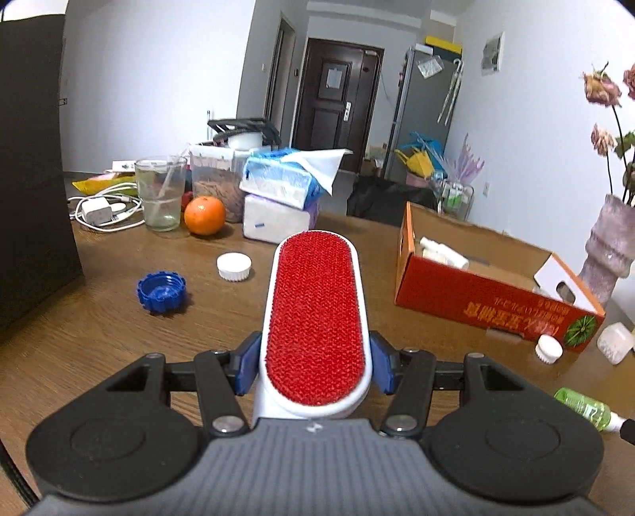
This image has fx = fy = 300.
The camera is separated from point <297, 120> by 4.4m.
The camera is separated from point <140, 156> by 2.7m.
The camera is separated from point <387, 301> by 0.4m.
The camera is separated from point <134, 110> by 2.4m.
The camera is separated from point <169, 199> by 0.4m.
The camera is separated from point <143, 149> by 2.6m.
